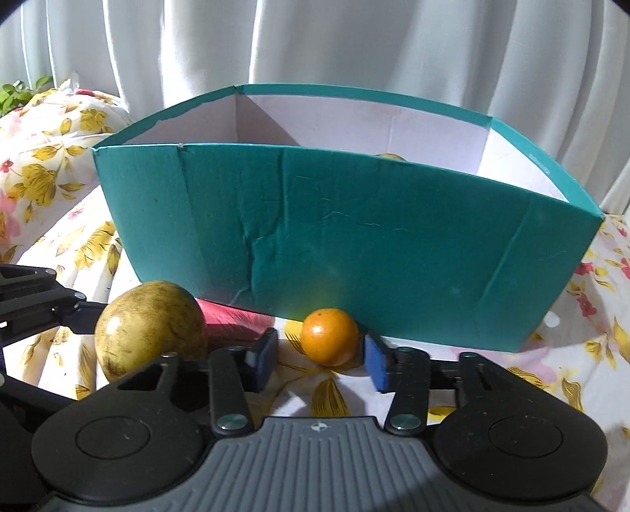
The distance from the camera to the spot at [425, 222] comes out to 11.3 centimeters.
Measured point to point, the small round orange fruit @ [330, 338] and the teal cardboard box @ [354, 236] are 5.1 centimeters apart.
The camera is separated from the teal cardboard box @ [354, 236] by 12.5 centimeters.
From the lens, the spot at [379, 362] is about 10.1 centimeters away.
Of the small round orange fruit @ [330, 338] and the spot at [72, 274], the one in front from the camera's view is the small round orange fruit @ [330, 338].
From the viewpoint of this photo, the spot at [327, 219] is 12.2 centimeters away.
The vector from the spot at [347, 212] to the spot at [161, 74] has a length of 49.0 centimeters.
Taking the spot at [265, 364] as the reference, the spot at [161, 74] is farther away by 27.1 centimeters.
